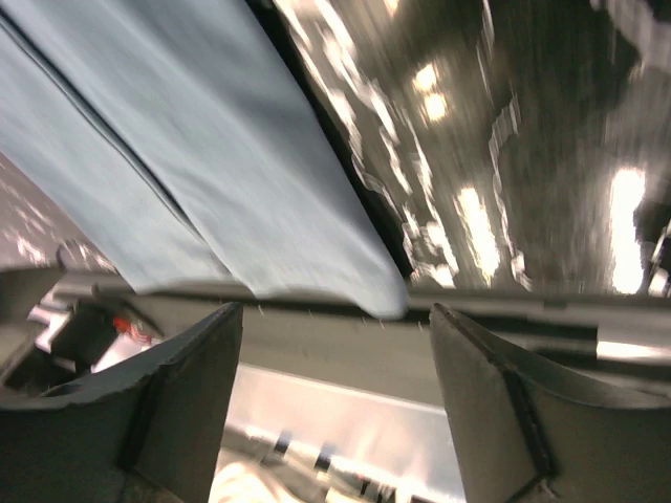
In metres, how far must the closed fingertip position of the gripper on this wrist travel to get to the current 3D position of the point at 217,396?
0.05

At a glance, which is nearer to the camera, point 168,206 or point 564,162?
point 564,162

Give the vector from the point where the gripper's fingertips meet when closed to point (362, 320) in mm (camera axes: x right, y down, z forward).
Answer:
(17, 23, 121)

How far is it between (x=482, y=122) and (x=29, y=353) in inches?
20.51

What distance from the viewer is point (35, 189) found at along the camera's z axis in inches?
12.59

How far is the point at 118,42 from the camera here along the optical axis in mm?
157

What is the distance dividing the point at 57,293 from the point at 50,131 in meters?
0.40

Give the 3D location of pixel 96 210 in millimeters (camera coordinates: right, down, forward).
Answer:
(-170, -32, 286)

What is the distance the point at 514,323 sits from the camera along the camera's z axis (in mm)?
214

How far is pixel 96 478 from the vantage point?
6.2 centimetres

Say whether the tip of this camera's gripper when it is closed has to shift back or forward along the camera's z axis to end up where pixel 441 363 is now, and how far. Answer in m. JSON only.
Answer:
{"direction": "back", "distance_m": 0.019}

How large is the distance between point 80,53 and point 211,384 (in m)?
0.15

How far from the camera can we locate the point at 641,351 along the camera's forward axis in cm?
18.7

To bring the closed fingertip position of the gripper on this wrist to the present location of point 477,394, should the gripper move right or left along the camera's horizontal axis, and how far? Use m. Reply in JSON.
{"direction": "right", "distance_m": 0.035}

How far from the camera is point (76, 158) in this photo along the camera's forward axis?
24.9 cm

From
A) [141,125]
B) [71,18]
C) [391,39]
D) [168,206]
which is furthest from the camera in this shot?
[168,206]

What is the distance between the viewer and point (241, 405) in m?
0.69

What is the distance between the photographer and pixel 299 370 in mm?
395

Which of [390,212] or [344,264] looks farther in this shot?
[344,264]

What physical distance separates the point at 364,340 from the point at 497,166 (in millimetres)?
176

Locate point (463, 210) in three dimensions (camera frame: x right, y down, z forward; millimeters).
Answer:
(49, -18, 162)

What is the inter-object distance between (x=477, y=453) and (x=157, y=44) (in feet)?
0.56

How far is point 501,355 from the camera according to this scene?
92 millimetres

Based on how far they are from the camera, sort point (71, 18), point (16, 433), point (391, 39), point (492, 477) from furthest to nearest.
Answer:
point (71, 18) → point (391, 39) → point (492, 477) → point (16, 433)

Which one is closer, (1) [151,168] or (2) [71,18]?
(2) [71,18]

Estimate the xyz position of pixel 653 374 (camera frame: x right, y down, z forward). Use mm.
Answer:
(147, 56, 190)

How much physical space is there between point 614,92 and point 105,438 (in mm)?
139
